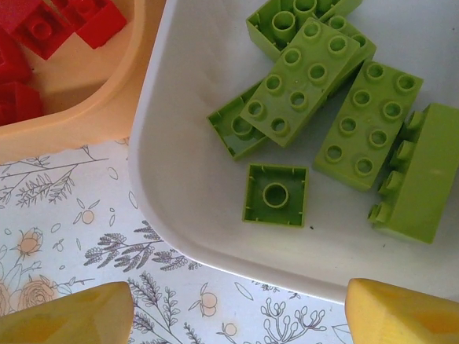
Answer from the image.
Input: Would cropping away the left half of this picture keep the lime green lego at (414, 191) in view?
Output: Yes.
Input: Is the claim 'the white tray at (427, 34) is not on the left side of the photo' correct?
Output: Yes.
